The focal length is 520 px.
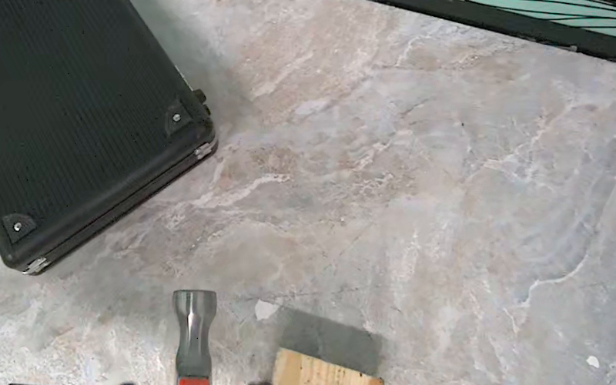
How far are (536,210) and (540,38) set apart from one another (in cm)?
17.4

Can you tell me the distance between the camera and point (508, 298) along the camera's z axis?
48.6 centimetres

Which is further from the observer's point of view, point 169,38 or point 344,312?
point 169,38

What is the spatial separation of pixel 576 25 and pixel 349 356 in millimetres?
384

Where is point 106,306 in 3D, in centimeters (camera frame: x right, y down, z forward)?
(-17.8, 9.4, 44.7)

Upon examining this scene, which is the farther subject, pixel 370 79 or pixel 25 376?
pixel 370 79

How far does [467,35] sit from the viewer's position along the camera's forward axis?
0.551 meters

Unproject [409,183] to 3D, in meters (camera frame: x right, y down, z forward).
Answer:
(0.085, -0.011, 0.504)

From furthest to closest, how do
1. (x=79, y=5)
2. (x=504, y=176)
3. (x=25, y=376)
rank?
(x=504, y=176) > (x=79, y=5) > (x=25, y=376)

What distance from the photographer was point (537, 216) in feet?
1.664

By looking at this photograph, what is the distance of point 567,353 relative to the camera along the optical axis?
18.86 inches

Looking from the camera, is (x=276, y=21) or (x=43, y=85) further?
(x=276, y=21)

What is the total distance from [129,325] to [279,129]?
0.217 m

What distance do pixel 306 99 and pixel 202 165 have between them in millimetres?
119

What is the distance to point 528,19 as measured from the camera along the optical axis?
578 millimetres

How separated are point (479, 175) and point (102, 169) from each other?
0.333 m

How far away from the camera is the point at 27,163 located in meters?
0.415

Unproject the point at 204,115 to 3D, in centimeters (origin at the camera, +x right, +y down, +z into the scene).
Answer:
(-9.1, -6.4, 44.4)

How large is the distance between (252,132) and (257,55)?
8.2 cm

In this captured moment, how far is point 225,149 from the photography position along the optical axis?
1.627 ft

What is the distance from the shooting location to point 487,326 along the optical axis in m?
0.478

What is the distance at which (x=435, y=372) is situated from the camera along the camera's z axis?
0.464m

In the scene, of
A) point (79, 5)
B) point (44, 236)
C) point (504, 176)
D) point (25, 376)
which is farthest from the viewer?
point (504, 176)
